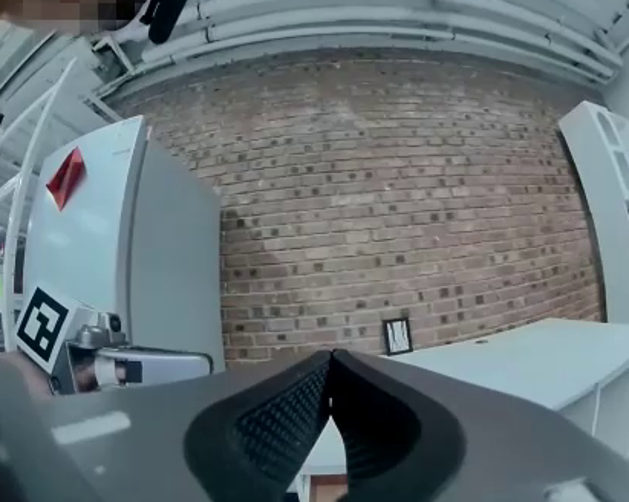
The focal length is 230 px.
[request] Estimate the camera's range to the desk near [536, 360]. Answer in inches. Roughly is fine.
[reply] Around 20 inches.
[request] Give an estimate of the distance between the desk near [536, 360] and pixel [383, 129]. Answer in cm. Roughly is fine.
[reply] Roughly 121 centimetres in a straight line.
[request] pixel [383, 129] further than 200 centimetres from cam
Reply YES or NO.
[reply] NO
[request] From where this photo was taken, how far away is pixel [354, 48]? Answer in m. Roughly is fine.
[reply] The depth is 1.21 metres.
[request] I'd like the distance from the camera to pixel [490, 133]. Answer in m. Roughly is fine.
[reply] 1.04 metres.
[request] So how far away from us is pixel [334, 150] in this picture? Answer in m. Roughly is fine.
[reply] Its depth is about 1.10 metres.
